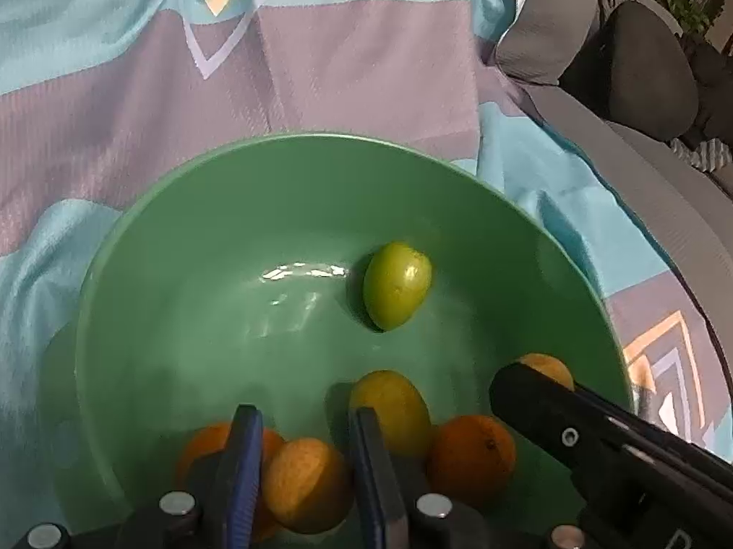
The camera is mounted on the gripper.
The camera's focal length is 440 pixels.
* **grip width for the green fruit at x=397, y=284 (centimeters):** 3
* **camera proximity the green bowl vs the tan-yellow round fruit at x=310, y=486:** tan-yellow round fruit
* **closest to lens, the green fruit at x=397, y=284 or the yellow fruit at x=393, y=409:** yellow fruit
